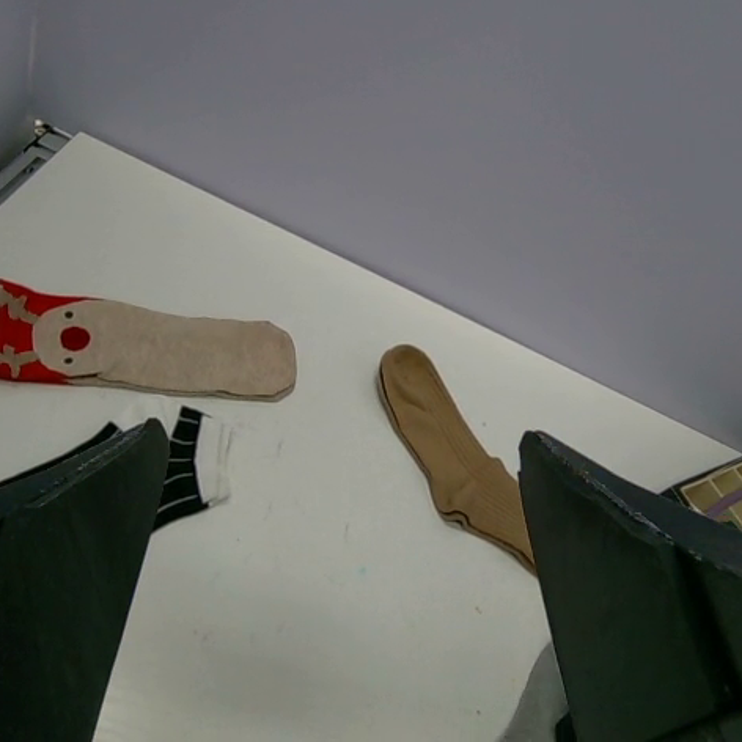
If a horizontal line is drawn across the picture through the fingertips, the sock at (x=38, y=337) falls above it.
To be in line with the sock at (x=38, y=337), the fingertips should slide 242 mm to the left.
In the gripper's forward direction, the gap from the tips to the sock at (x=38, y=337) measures 225 mm.
